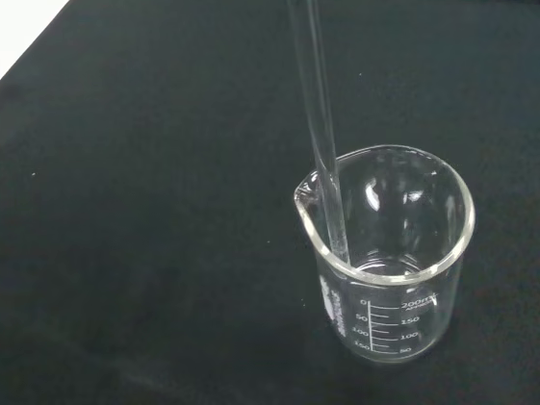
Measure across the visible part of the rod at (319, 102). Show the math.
Physical span ~ 1.8 cm
Edge pixels: (304, 104), (329, 101)
Span in pixels = sqrt((329 - 304)**2 + (104 - 101)**2) = 25 px
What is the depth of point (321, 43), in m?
0.46
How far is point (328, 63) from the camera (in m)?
0.44
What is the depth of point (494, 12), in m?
0.44
